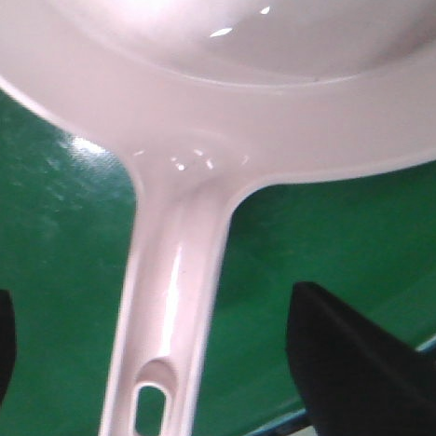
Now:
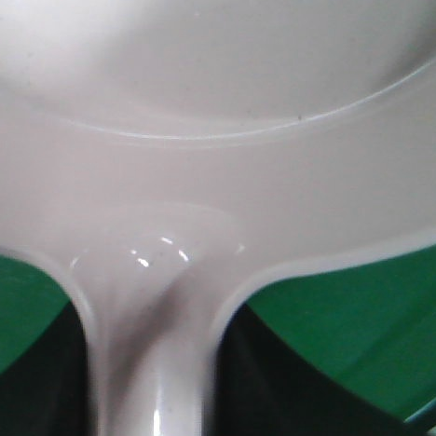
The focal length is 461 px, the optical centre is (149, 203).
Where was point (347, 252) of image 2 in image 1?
[358, 141]
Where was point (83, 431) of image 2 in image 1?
on the gripper
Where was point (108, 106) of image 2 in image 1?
out of view
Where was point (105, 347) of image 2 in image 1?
on the gripper
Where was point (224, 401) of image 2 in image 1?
on the gripper
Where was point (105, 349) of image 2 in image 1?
on the gripper
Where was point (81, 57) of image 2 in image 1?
out of view
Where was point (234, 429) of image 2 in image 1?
on the gripper
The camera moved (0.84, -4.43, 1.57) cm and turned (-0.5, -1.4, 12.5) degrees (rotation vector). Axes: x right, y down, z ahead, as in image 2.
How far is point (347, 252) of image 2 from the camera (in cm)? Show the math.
Match in image 1: (358, 141)
Lens distortion: small
With the camera's turn undone = (358, 141) rotated by (0.5, 1.4, -12.5) degrees = (353, 91)
Shift in y = 91 - 252 = -161 px
Pixels from centre = 91 - 203 = -112 px
Depth = (focal length * move down - pixels from centre * move ahead) / shift = (461 * (-4.43) - (-112) * 1.57) / (-161) = (-2042.23 - (-175.84)) / (-161) = -1866.39 / (-161) = 11.6 cm
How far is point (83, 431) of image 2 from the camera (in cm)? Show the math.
Match in image 1: it moves with the camera, so can't triangulate
Estimated depth ~ 6.1 cm
